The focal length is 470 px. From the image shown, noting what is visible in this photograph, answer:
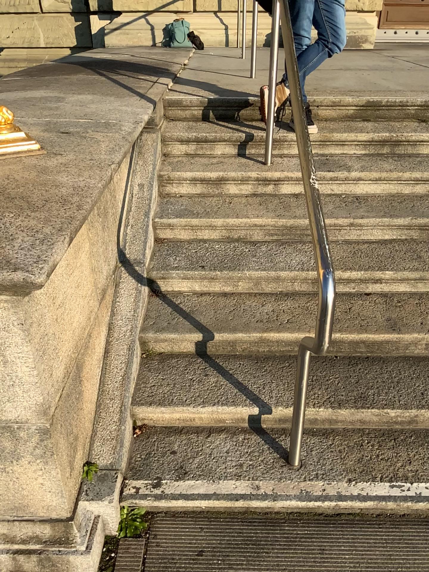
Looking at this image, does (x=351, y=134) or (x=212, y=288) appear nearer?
(x=212, y=288)

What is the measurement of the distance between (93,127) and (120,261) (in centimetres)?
59

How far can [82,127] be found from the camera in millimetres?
2039

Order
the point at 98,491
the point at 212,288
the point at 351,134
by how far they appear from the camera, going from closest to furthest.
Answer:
the point at 98,491, the point at 212,288, the point at 351,134

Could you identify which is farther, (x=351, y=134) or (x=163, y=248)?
(x=351, y=134)

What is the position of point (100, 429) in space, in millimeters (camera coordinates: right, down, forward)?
(-416, 549, 1742)

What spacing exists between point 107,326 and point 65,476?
0.63m

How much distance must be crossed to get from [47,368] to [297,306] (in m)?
1.28

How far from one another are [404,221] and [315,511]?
1501 millimetres

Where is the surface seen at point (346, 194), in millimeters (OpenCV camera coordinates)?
(726, -467, 2588)

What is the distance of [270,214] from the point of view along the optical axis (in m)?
2.55

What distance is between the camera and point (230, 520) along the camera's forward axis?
1722mm

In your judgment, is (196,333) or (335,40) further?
(335,40)

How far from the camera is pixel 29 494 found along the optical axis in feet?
4.79

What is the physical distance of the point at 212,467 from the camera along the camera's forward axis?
1.75 meters

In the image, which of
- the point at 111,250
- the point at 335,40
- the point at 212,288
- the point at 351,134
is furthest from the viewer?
the point at 351,134

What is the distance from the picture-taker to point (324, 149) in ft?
9.28

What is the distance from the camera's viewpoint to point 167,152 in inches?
111

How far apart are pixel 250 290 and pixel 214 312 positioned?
206 mm

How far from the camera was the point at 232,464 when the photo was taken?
1.76 m

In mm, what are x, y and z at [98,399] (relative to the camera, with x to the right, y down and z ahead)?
(-436, 455, 1792)

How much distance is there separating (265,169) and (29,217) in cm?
183

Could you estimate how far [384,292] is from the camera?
7.31ft
